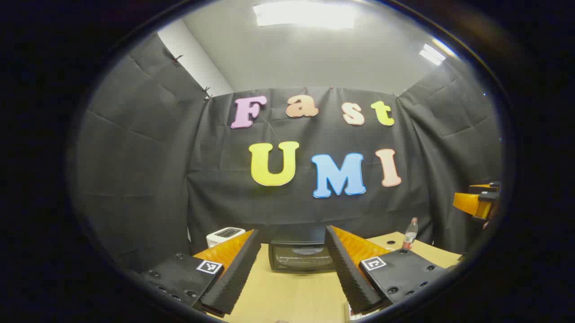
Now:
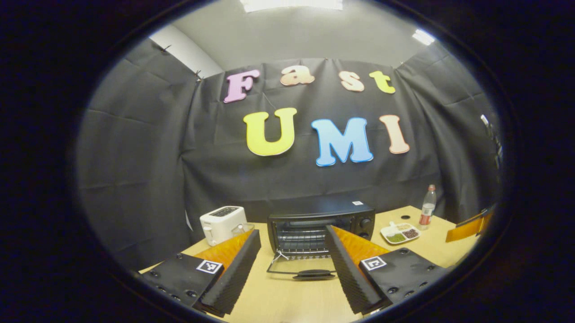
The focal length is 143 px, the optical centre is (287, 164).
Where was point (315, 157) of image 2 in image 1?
[312, 189]
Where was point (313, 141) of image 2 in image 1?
[312, 174]
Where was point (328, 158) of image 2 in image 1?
[324, 191]
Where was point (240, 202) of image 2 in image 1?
[241, 224]
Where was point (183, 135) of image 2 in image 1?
[190, 155]
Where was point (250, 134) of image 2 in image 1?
[254, 164]
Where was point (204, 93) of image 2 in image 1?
[212, 113]
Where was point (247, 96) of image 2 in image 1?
[254, 123]
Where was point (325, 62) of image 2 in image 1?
[329, 91]
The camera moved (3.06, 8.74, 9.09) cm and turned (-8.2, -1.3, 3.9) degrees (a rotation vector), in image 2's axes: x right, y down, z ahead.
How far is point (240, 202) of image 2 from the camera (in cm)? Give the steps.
Match in image 1: (241, 224)
Lens distortion: too large to triangulate
Estimated depth ~ 87.0 cm
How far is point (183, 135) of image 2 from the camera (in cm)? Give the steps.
Match in image 1: (190, 155)
Lens distortion: too large to triangulate
Estimated depth ~ 86.7 cm
